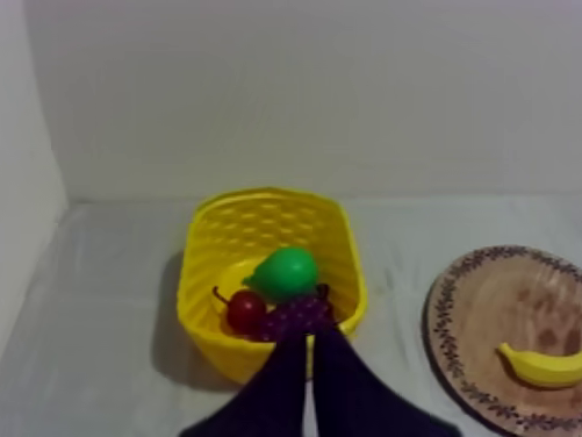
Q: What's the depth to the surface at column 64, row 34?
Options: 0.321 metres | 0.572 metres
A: 0.572 metres
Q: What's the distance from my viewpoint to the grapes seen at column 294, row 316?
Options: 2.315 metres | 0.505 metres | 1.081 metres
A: 0.505 metres
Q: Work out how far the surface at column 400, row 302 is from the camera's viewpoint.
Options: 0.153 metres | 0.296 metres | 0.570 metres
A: 0.570 metres
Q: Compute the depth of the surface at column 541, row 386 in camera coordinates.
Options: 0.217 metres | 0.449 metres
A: 0.449 metres
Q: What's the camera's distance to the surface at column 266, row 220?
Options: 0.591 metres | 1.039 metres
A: 0.591 metres
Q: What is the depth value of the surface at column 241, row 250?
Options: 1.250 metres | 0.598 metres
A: 0.598 metres
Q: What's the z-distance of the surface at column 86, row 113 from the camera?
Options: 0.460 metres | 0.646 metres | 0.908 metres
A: 0.646 metres
